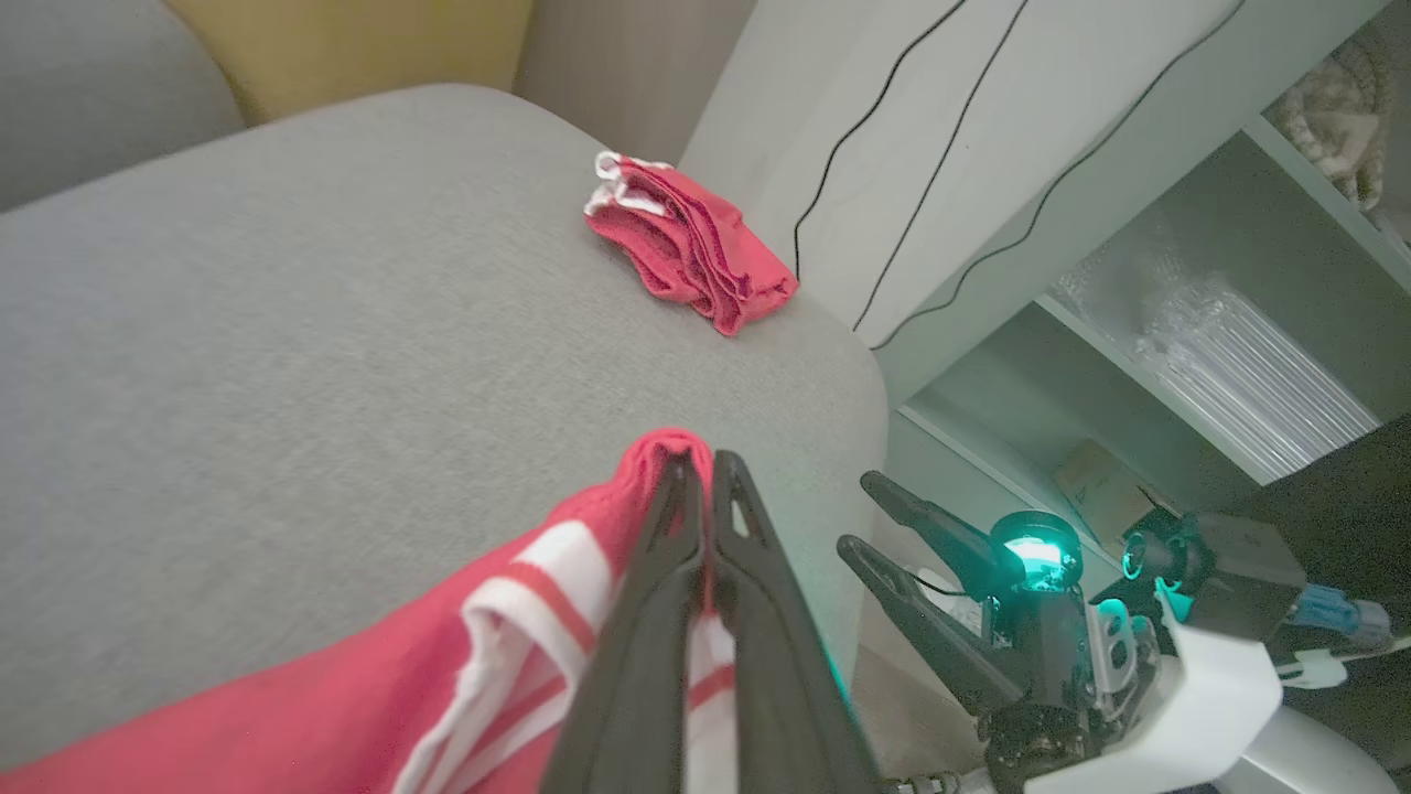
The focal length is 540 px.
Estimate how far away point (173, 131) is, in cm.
40.5
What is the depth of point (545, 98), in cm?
68.9
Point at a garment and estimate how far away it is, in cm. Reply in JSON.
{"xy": [708, 268], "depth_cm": 38.7}
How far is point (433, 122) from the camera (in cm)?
41.4
